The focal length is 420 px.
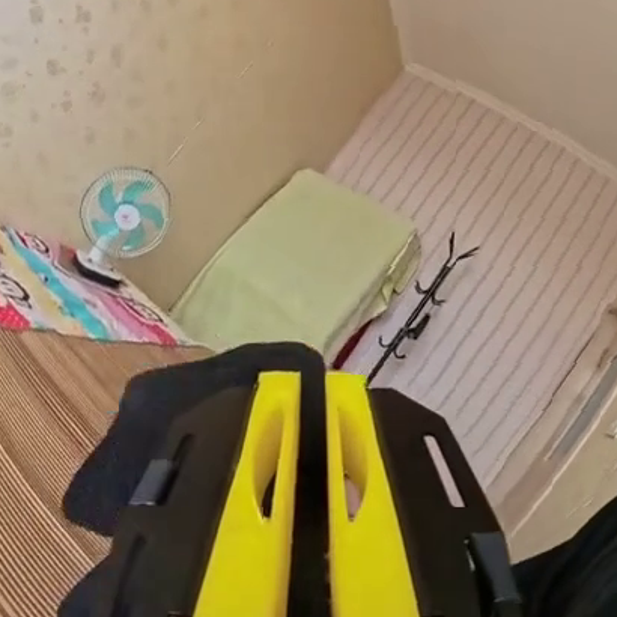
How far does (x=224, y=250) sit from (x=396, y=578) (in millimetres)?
2266

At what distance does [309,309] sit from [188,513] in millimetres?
2040

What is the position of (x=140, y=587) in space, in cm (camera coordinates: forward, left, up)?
(5.8, 2.9, -4.6)

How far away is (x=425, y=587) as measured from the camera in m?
0.060

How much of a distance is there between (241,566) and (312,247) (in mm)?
2176

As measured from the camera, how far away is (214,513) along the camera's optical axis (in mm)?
73

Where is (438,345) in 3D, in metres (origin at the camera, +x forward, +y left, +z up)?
(2.395, -0.757, -0.202)

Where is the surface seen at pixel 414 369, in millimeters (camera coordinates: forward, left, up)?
(2391, -615, -343)

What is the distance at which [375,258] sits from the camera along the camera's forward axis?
216.5cm

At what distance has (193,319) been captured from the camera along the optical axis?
2175 millimetres

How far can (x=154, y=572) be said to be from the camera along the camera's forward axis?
0.061m

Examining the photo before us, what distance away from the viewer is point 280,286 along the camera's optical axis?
7.089 feet

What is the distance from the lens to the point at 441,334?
2402mm

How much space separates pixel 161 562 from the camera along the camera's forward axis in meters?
0.063

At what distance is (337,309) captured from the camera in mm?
2099
